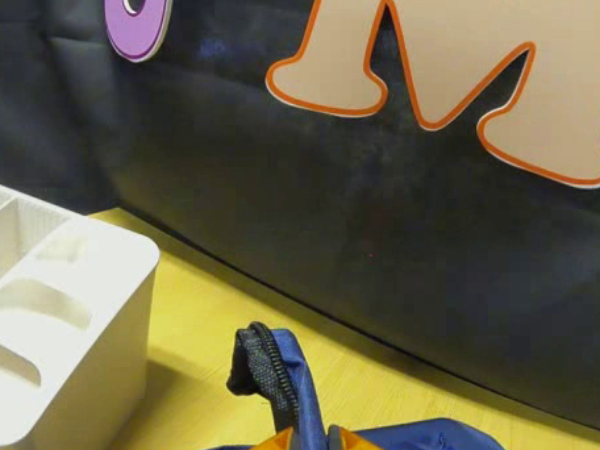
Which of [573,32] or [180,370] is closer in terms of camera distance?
[573,32]

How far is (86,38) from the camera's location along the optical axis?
0.531 meters

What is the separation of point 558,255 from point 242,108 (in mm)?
412

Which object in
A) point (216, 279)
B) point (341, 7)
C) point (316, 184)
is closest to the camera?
point (341, 7)

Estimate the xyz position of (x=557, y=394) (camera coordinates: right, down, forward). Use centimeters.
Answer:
(37.3, 27.4, 48.2)

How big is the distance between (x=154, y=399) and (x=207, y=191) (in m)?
0.316

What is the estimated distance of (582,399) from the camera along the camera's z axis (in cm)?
46.5

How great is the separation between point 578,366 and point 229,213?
0.542 meters

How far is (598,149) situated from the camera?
0.337 m

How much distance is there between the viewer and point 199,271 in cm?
66.8

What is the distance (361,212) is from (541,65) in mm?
277

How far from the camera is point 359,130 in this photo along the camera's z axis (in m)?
0.440

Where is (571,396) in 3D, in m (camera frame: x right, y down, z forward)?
(0.395, 0.278, 0.471)

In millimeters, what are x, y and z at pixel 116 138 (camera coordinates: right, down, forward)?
(-284, -154, 597)

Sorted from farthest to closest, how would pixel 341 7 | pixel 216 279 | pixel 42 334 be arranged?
1. pixel 216 279
2. pixel 341 7
3. pixel 42 334

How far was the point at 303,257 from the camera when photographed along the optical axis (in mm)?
565

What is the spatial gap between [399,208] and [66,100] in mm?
574

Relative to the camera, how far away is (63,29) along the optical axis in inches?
21.17

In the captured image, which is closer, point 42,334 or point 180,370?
point 42,334

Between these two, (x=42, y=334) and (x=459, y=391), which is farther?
(x=459, y=391)

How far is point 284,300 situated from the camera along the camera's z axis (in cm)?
65.2

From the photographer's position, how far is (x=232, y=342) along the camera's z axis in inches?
21.29

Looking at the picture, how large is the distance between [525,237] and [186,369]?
0.435m
